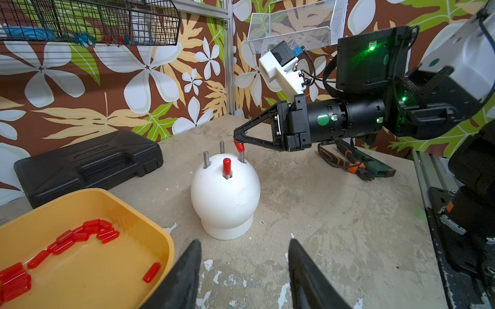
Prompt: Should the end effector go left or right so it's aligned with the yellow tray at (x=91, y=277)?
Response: Left.

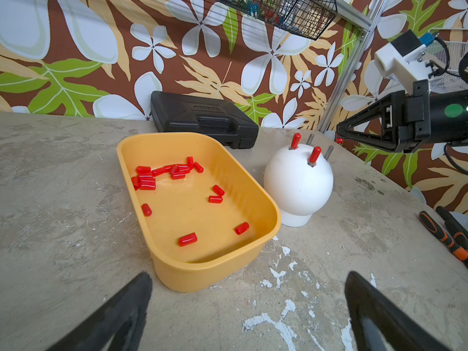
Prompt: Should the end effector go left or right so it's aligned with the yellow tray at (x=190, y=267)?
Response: Left.

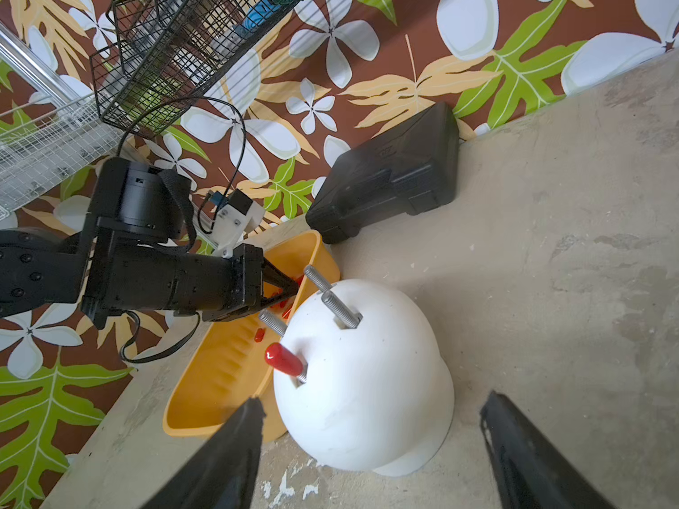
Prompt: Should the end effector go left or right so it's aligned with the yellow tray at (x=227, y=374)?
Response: Left.

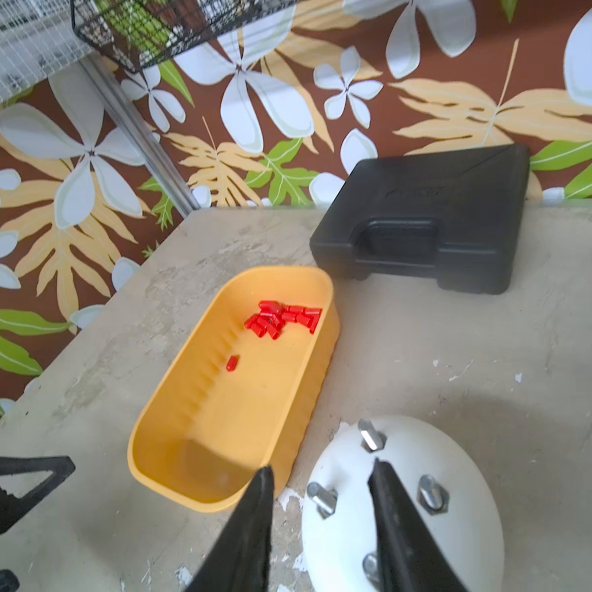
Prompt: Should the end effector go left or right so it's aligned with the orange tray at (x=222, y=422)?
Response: Left.

